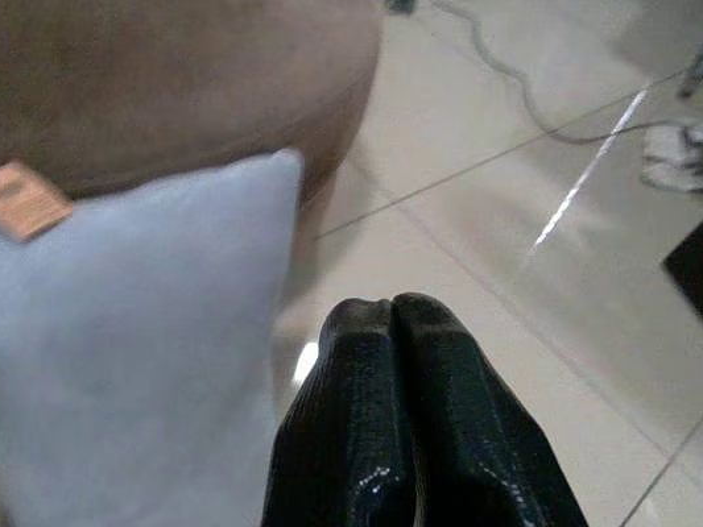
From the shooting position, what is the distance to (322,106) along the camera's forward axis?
1.693 ft

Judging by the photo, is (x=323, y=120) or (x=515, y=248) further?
(x=515, y=248)

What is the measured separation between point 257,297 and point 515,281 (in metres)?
0.603

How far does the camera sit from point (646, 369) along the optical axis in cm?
81.6

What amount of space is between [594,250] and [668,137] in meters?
0.472

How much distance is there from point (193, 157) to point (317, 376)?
380 mm

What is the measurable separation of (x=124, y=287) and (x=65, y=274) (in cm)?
3.2

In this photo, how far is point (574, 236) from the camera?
97.2cm

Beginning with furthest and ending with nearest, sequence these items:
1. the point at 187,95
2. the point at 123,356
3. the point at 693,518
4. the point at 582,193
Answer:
the point at 582,193 → the point at 693,518 → the point at 187,95 → the point at 123,356

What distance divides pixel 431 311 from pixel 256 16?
471 mm

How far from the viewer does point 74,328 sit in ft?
1.012

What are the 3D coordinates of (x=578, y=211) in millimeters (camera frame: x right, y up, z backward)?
(430, 99, -1022)

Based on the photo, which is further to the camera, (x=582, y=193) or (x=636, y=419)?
(x=582, y=193)

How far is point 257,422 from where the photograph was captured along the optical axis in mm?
443

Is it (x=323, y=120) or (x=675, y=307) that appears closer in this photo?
(x=323, y=120)

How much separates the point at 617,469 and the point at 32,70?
30.72 inches

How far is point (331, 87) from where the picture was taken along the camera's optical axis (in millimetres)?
523

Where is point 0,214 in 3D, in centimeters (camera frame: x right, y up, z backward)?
(-19.6, 2.8, -29.7)

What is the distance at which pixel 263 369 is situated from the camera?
16.31 inches

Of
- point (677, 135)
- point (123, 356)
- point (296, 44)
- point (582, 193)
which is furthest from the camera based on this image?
point (677, 135)

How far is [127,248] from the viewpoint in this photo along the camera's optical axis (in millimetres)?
320

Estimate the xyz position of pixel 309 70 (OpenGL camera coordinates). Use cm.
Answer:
(-3.9, 17.9, -49.9)

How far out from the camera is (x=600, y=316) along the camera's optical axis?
33.99 inches
